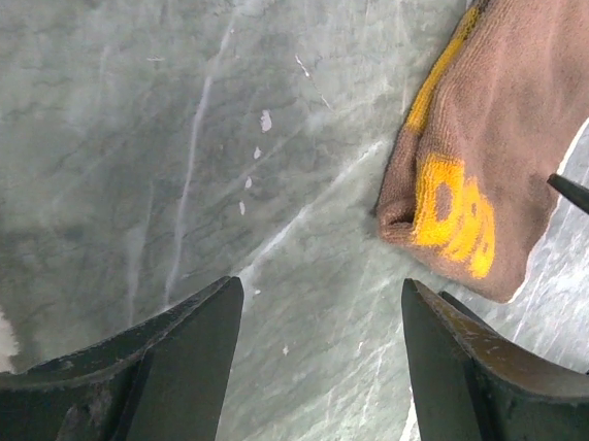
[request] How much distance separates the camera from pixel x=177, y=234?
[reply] About 14.7 cm from the camera.
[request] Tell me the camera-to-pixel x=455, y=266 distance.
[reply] 21.7 cm.
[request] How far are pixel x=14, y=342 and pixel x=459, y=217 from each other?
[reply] It's about 17.3 cm.
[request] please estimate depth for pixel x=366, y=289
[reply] Estimated at 20.8 cm.
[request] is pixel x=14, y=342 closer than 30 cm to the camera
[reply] Yes.
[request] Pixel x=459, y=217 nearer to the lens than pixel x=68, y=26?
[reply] No.
